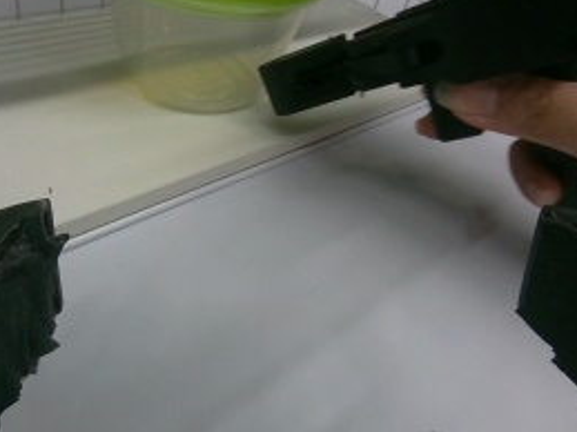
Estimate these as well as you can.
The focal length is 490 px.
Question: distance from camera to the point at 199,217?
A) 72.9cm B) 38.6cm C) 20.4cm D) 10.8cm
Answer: C) 20.4cm

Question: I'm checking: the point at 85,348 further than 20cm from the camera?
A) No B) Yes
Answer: A) No

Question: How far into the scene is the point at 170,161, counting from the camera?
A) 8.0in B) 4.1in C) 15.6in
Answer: A) 8.0in

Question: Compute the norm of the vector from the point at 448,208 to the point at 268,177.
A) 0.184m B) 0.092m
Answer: B) 0.092m

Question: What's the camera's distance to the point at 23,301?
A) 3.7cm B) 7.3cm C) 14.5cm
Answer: B) 7.3cm

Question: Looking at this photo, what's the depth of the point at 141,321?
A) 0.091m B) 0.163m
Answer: B) 0.163m

